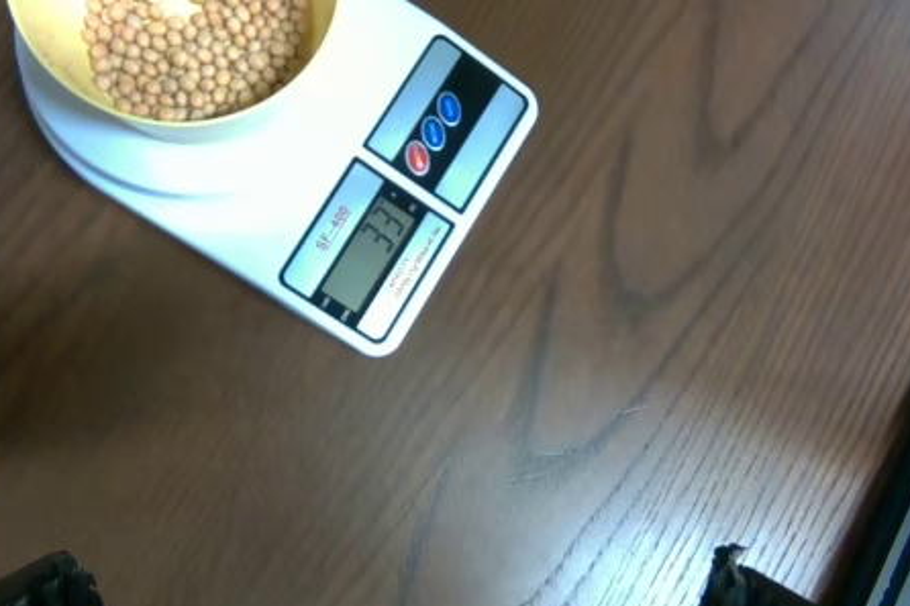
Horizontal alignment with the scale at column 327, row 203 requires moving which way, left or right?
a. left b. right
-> a. left
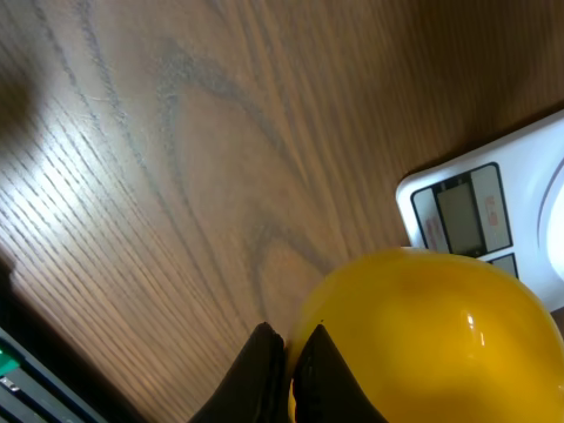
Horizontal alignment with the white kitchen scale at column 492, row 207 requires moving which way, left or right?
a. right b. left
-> a. right
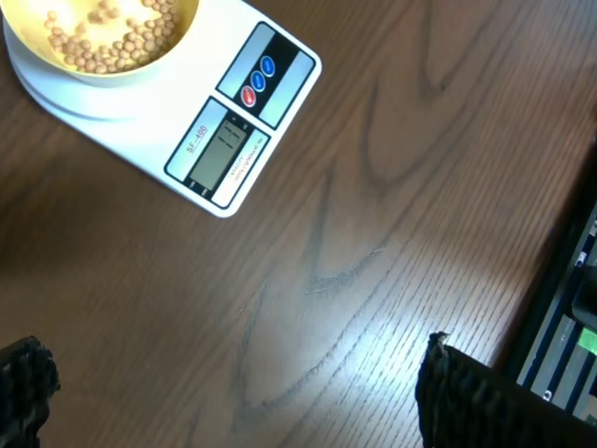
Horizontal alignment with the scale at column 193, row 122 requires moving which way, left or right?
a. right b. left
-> b. left
